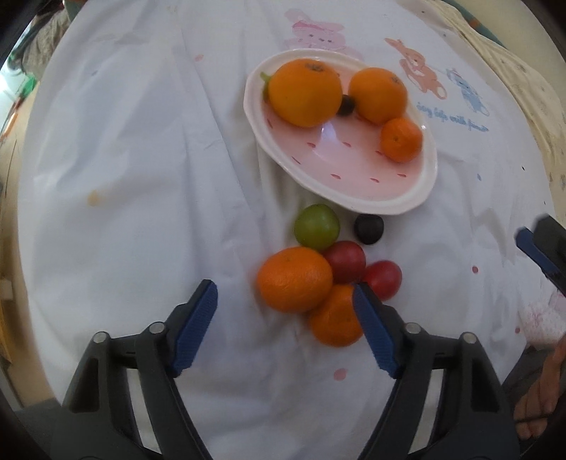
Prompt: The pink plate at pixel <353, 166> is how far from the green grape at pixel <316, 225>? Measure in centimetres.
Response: Just about 8 cm.

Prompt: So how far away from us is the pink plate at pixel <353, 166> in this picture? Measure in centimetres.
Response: I'd estimate 18 cm.

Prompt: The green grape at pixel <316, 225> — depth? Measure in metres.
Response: Depth: 0.14 m.

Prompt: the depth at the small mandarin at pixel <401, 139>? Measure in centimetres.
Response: Looks like 16 cm.

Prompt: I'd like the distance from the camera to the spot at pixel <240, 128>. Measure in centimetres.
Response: Its depth is about 16 cm.

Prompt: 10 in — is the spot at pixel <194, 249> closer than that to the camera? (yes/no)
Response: yes

